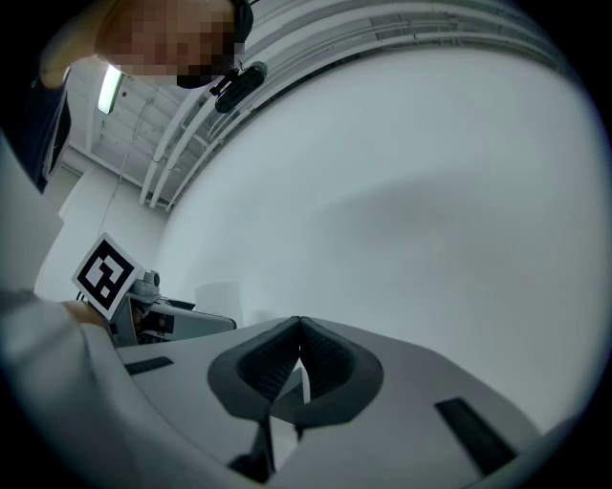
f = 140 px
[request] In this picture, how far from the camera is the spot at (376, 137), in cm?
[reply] approximately 22.3 centimetres
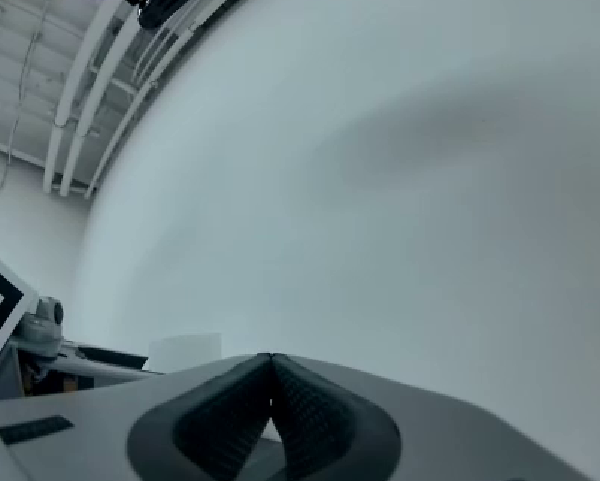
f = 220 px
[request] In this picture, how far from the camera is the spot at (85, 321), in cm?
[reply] approximately 67.5 centimetres
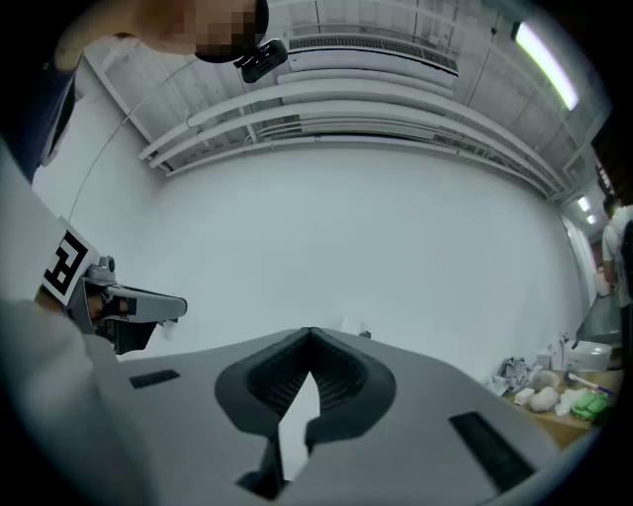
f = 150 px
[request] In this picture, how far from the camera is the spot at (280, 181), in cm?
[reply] approximately 99.0 centimetres
